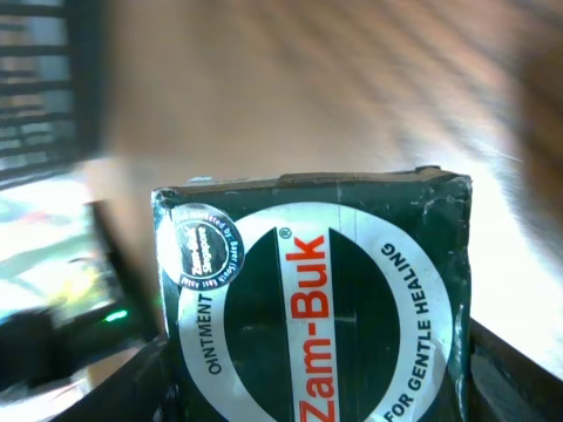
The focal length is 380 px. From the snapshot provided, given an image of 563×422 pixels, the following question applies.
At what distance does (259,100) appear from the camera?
0.677 ft

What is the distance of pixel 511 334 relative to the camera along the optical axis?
0.399 ft

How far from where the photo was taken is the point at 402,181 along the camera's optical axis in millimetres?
68

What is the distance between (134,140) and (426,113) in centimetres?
33.0

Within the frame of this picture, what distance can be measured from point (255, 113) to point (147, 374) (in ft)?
0.54

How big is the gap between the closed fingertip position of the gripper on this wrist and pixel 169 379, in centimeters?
3.2

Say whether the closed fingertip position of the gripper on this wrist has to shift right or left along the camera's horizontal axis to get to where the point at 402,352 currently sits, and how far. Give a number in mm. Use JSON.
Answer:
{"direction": "right", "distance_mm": 17}

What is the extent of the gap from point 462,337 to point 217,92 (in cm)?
21.0

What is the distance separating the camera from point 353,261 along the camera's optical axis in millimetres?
69

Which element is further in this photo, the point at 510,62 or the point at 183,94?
the point at 183,94

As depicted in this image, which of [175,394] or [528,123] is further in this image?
[528,123]

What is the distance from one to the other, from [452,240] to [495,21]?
78 millimetres

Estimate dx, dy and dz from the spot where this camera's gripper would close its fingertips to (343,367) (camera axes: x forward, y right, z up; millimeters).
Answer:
(-23, 6, 5)

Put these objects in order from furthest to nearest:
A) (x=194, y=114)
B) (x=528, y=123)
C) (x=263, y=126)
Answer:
1. (x=194, y=114)
2. (x=263, y=126)
3. (x=528, y=123)

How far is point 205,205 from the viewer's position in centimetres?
7.2

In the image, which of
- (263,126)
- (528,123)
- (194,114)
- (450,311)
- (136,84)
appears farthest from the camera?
(136,84)

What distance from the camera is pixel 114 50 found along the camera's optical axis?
37.8cm

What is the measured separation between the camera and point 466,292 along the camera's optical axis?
6.8 centimetres

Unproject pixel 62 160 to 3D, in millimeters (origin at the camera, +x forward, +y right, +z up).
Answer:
(474, -263, 62)

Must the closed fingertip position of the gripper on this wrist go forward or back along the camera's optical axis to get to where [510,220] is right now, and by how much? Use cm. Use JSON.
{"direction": "forward", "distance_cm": 2.0}

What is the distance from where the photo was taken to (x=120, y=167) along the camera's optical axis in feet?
1.50

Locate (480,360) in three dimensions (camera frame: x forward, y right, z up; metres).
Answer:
(0.071, 0.038, -0.029)

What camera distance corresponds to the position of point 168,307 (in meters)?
0.08

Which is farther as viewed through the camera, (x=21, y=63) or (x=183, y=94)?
(x=21, y=63)

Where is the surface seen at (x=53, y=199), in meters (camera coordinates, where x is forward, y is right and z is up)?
(1.077, -0.623, 0.031)
